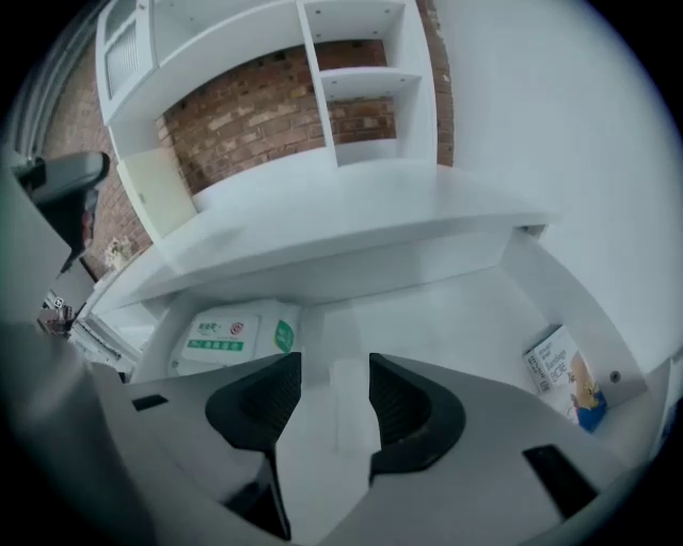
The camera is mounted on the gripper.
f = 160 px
Any drawer in view? Yes
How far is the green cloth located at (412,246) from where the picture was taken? No green cloth in this image
